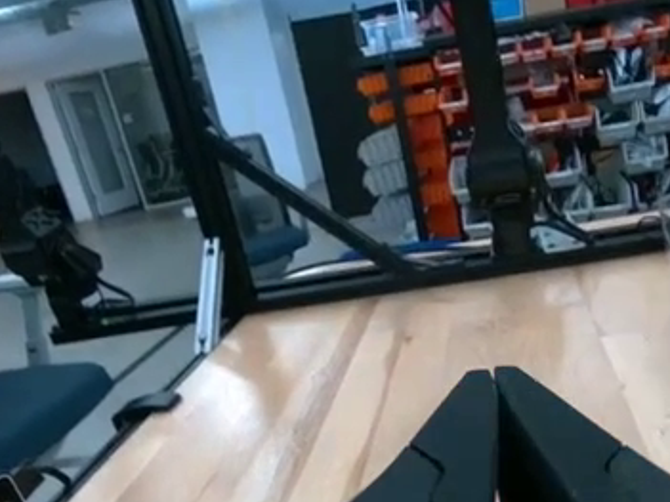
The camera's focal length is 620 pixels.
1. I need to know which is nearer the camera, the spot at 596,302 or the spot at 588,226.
the spot at 596,302
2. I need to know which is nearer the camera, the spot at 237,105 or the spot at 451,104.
the spot at 451,104
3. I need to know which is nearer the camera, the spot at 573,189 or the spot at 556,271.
the spot at 556,271
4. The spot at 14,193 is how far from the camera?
0.833 m
